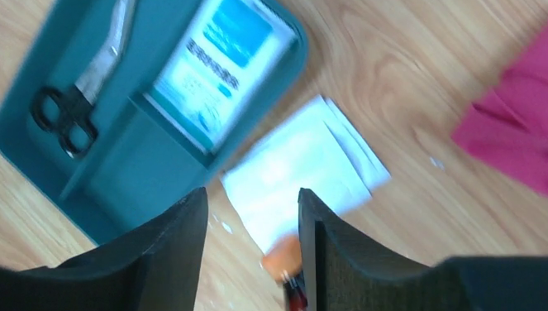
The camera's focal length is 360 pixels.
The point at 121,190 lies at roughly 27.9 centimeters from the camera.
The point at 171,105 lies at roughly 24.7 centimeters from the camera.
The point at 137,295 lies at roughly 7.2 centimeters from the camera.
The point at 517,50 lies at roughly 20.2 centimeters from the camera.
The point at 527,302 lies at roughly 3.2 centimeters from the camera.
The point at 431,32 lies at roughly 20.9 centimeters from the camera.
